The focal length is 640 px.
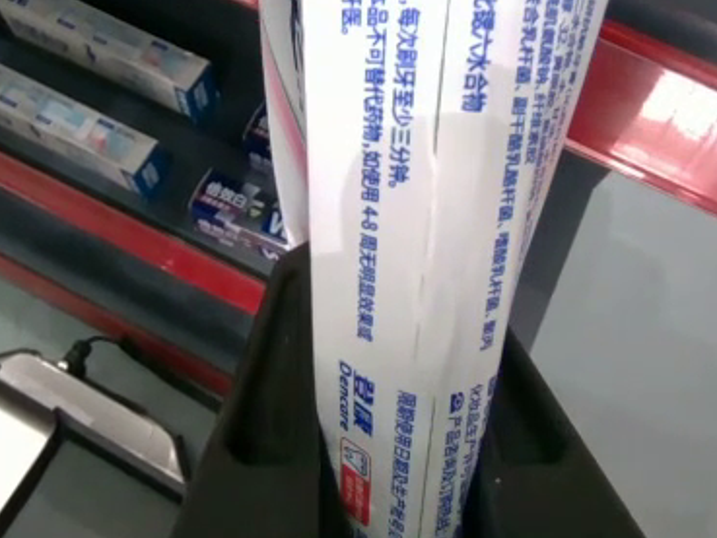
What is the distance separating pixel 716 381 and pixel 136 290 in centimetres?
102.9

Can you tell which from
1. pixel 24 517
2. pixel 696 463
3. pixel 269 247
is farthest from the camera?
pixel 696 463

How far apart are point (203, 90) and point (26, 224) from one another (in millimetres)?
674

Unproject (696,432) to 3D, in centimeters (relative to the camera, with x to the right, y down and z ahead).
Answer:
(57.8, 28.1, 110.4)

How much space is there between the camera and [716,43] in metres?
0.181

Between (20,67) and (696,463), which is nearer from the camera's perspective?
(20,67)

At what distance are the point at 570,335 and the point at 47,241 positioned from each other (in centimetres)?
96.5

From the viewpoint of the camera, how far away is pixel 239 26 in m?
0.682

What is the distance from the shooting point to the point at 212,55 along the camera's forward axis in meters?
0.670

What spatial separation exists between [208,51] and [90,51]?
118 millimetres

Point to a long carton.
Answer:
(420, 173)

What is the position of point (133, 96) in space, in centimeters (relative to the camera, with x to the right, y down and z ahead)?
(-23.2, -17.7, 64.7)

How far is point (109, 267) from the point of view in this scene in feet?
3.670

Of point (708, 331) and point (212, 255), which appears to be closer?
point (212, 255)

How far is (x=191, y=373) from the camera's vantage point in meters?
1.170

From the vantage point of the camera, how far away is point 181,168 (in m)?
0.626

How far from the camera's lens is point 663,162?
204mm

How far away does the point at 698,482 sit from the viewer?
108.5 centimetres
